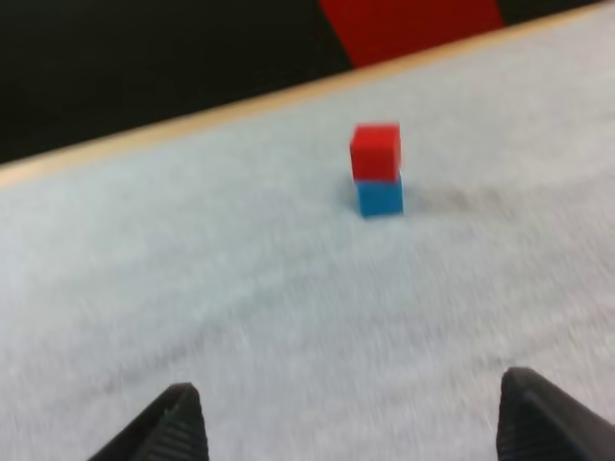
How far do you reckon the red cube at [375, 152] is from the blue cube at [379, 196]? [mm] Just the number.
47
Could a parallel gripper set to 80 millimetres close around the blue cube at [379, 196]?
Yes
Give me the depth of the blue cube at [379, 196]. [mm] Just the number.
530
